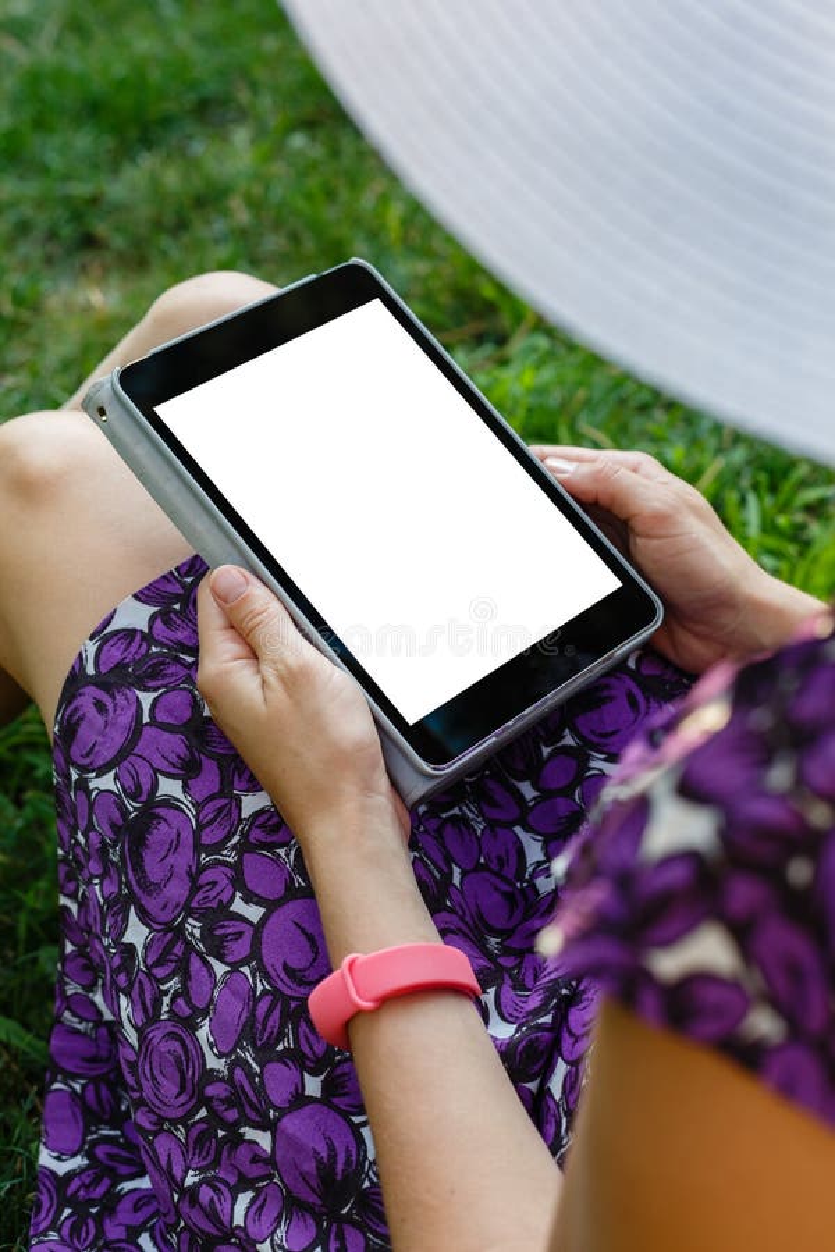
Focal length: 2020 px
<question>width of the pink wristband?</question>
<answer>1.6 cm.</answer>
<question>what length is the pink wristband</question>
<answer>5.3 cm.</answer>
<question>I'm curious how long the tablet is.</question>
<answer>19.7 cm.</answer>
<question>Measure how far the pink wristband at (x=386, y=984) and the tablet at (x=383, y=511) are from each other.</question>
<answer>19.6 cm.</answer>
